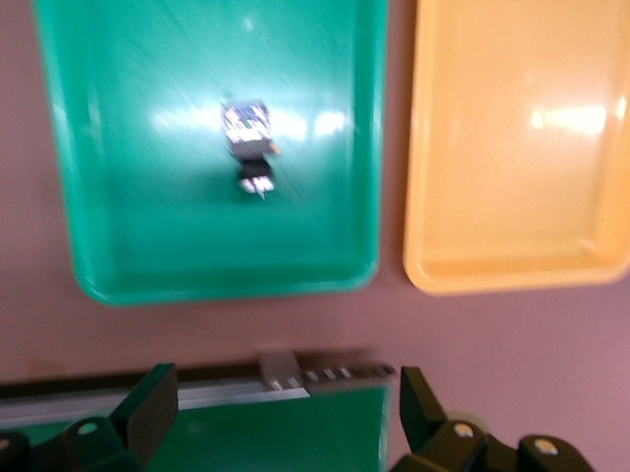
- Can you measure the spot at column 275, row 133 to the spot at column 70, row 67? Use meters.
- I'd say 0.159m.
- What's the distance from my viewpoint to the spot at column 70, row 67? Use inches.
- Estimated at 11.0in.
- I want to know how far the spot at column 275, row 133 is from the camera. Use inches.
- It's 13.0in away.
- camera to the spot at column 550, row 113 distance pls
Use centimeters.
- The depth is 37.4cm.
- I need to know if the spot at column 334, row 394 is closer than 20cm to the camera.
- no
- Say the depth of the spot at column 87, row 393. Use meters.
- It's about 0.313m away.
